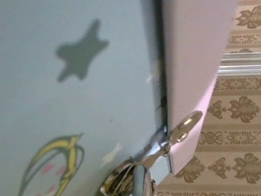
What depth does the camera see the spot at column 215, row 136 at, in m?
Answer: 0.678 m.
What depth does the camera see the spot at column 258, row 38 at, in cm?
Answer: That's 66.8 cm.
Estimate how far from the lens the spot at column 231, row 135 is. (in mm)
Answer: About 673 mm.
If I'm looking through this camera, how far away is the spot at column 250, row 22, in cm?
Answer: I'd say 62.4 cm.
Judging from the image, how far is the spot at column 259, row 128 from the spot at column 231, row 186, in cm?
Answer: About 15.1 cm apart.
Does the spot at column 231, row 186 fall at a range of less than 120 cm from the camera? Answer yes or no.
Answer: yes
